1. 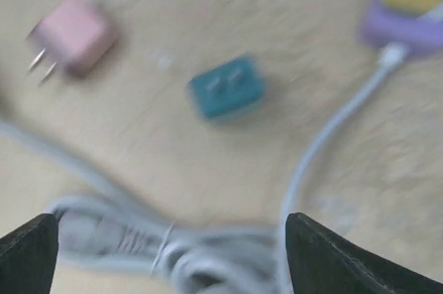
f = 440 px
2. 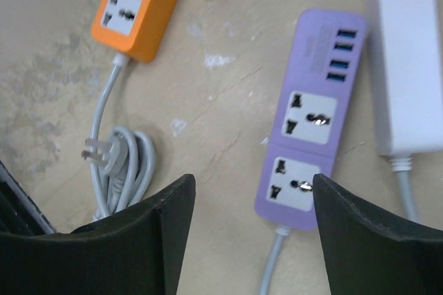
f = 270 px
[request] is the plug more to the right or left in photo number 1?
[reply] left
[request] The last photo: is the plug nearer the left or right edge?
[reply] left
